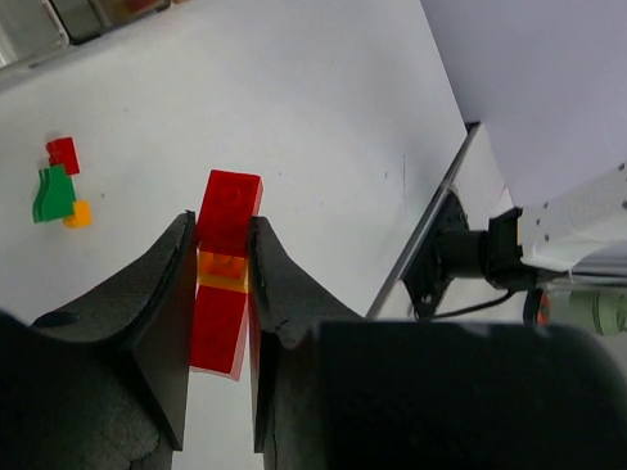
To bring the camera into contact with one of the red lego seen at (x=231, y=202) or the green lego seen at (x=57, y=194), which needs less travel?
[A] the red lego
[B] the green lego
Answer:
[A] the red lego
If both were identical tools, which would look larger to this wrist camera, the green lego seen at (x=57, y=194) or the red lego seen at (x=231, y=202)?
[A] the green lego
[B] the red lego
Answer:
[B] the red lego
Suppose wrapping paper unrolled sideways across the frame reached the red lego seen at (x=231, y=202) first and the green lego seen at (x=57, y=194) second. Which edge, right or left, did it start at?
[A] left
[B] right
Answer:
[B] right
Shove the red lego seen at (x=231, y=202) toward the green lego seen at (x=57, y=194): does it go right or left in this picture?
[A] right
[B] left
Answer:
[B] left
